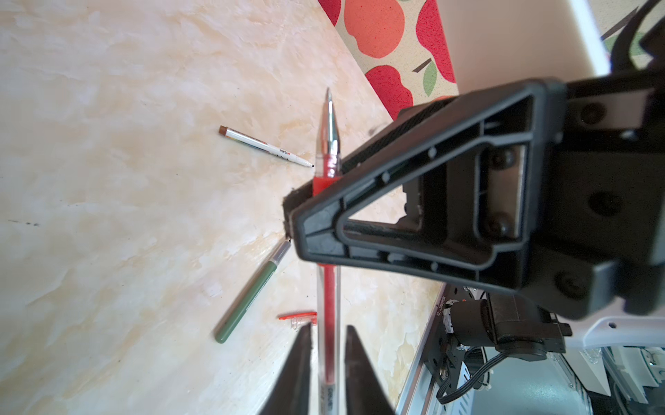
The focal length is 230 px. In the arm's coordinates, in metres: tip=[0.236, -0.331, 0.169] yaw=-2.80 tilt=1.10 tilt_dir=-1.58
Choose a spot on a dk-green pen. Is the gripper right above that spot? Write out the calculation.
Dk-green pen: pixel (268, 268)
Where the gripper would land: (325, 337)
Offset right in the image ~ 0.028 m (measured parallel to the ground, though from here the point appears left of the landing spot)
Offset up in the image ~ 0.063 m
Image right, in the arm's axes = (cos(yaw), sin(yaw)) = (cos(-2.80), sin(-2.80)) = (-0.942, -0.335)
Image up, in the arm's axes = (-sin(yaw), cos(yaw)) = (0.335, -0.942)
Move = offset right * image right + offset up * image up = 0.028 * (-0.942, -0.335) + 0.063 * (0.335, -0.942) = (-0.005, -0.069) m
Target = tip + move = (0.236, -0.331) + (-0.005, -0.069) = (0.231, -0.400) m
Length of the move = sqrt((-0.005)**2 + (-0.069)**2) = 0.069 m
Lined up (within 0.02 m)? 0.069 >= 0.02, so no
